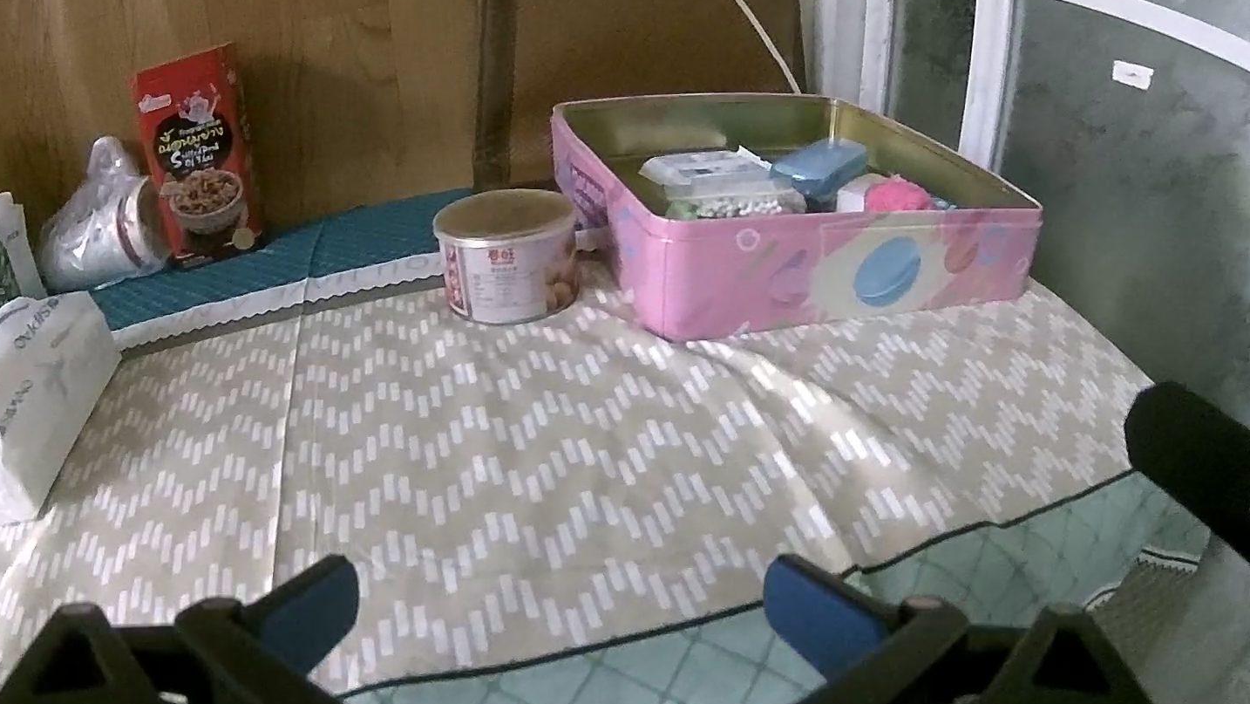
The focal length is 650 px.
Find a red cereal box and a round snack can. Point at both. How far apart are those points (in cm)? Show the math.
Red cereal box: pixel (199, 160), depth ≈ 44.3 cm
Round snack can: pixel (508, 260), depth ≈ 34.0 cm
Offset across the image ≈ 29.9 cm
Depth offset = 44.3 - 34.0 = 10.3 cm
Distance = sqrt(offset across the image^2 + depth offset^2) = sqrt(29.9^2 + 10.3^2) = 31.6 cm
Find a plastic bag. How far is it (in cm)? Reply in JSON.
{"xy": [92, 221], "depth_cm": 45.4}
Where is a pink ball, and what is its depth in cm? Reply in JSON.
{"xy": [899, 194], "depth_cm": 36.8}
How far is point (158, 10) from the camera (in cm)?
43.1
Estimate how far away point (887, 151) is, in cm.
51.5
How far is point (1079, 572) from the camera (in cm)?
21.4
